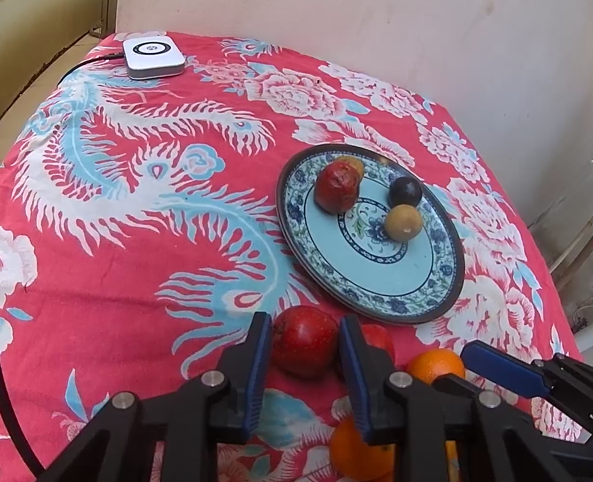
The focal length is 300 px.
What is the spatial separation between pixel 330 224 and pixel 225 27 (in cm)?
32.3

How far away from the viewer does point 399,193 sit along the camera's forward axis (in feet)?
0.695

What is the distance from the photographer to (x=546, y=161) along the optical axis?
23.95 inches

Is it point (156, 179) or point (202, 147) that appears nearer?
point (156, 179)

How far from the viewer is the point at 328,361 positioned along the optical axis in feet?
0.401

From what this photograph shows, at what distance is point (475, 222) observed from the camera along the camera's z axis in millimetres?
268

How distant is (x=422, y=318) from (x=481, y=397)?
0.101m

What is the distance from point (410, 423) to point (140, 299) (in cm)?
12.6

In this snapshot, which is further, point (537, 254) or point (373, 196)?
point (537, 254)

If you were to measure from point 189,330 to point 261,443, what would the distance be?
6.2 cm

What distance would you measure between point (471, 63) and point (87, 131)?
55.4 cm

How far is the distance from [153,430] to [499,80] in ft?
2.148

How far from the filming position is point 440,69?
39.9 centimetres

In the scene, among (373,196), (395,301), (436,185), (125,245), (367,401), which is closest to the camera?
(367,401)

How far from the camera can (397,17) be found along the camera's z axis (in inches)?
12.72

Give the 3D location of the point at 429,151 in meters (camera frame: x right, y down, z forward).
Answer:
(0.160, -0.110, 0.325)

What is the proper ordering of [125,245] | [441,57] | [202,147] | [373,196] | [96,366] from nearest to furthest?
[96,366], [125,245], [202,147], [373,196], [441,57]

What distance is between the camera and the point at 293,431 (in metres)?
0.117

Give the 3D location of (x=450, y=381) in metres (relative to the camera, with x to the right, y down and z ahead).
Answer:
(0.071, 0.065, 0.113)

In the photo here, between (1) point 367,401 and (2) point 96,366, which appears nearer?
(1) point 367,401

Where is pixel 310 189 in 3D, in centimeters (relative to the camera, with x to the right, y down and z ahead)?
(0.9, -3.5, 20.3)

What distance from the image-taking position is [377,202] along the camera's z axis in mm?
221

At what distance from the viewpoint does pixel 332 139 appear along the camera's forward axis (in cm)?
26.1
